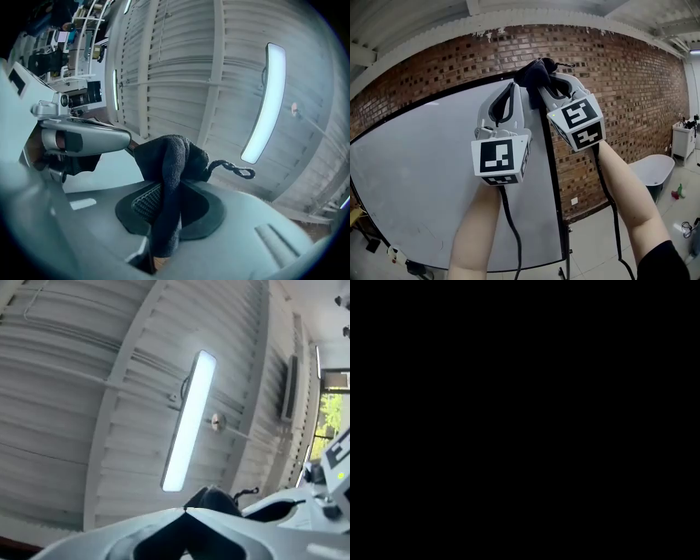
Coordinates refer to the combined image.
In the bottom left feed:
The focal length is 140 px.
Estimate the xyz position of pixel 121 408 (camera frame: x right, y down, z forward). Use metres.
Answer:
(-0.448, -0.108, 1.133)

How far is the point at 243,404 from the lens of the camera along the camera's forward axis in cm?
184.7

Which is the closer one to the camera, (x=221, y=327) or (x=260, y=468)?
(x=221, y=327)

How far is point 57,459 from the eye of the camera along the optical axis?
918mm

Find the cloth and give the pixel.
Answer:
(214,500)

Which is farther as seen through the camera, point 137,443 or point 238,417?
point 238,417

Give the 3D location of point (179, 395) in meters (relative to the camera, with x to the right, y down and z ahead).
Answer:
(0.041, -0.249, 1.393)

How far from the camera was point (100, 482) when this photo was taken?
1040mm

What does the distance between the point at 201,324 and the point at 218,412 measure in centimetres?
107.1

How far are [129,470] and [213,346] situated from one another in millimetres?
1656

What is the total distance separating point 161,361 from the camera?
130.1 centimetres

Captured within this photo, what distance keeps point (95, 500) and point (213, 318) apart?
7.606 feet

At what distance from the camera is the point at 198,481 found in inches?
60.97

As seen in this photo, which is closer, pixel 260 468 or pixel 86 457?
pixel 86 457

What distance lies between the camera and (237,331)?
5.748 ft

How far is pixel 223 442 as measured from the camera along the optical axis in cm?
171.0

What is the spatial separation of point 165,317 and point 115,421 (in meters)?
1.137

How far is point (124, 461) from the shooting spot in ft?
3.760
